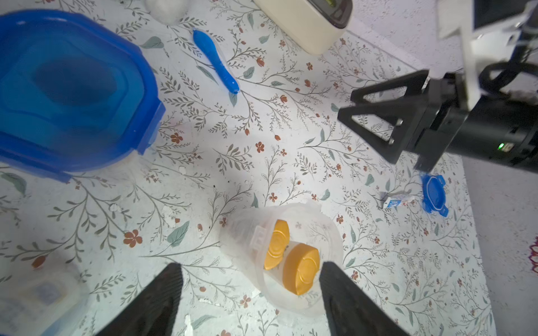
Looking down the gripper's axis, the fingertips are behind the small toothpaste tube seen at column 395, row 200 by 25.1 cm.
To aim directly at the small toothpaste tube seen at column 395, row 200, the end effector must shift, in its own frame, down.
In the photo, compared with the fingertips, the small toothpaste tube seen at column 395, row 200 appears higher.
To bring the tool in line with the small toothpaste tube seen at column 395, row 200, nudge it right.
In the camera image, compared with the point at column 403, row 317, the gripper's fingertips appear higher.
